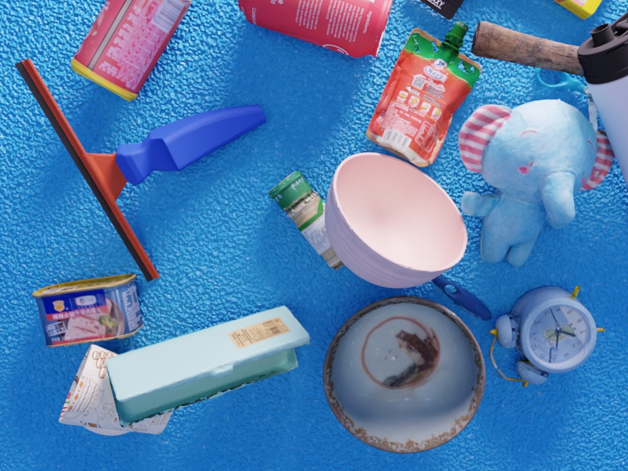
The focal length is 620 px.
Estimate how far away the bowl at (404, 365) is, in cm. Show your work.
Endpoints: (323, 374), (486, 374)
Physical span ~ 17.1 cm
Span in pixels = 486 - 323 = 163 px
Distance = focal length * physical span / span in pixels = 620 * 17.1 / 163 = 65.0 cm
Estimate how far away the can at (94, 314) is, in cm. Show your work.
Endpoints: (40, 318), (140, 303)
Physical span ~ 10.6 cm
Span in pixels = sqrt((140 - 40)**2 + (318 - 303)**2) = 101 px
Distance = focal length * physical span / span in pixels = 620 * 10.6 / 101 = 65.1 cm
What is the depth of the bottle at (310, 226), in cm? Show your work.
Endpoints: (276, 184), (342, 265)
Physical span ~ 11.1 cm
Span in pixels = sqrt((342 - 276)**2 + (265 - 184)**2) = 104 px
Distance = focal length * physical span / span in pixels = 620 * 11.1 / 104 = 66.2 cm
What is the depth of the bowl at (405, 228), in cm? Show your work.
Endpoints: (326, 226), (465, 226)
Physical span ~ 14.1 cm
Span in pixels = 465 - 326 = 139 px
Distance = focal length * physical span / span in pixels = 620 * 14.1 / 139 = 62.9 cm
